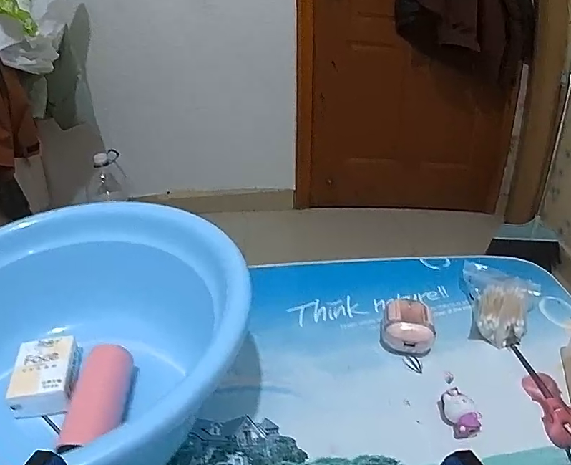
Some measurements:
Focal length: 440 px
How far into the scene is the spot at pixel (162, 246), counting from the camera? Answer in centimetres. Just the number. 31.3
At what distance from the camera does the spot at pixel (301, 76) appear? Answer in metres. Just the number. 1.542
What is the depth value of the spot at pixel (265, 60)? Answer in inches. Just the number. 59.7
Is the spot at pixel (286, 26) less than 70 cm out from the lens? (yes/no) No.
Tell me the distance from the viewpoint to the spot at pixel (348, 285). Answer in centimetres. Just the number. 40.9
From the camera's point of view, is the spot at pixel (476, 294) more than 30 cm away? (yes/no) Yes.
